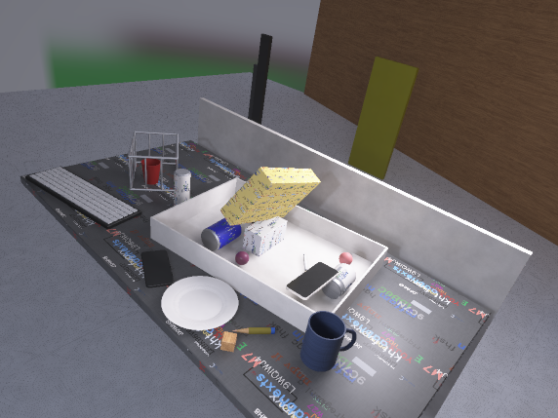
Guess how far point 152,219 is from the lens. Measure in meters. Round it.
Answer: It's 1.2 metres away.
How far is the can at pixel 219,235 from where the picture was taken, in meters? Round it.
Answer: The camera is 1.2 metres from the can at pixel 219,235.
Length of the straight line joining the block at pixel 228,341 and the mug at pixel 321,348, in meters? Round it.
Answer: Roughly 0.2 metres in a straight line.
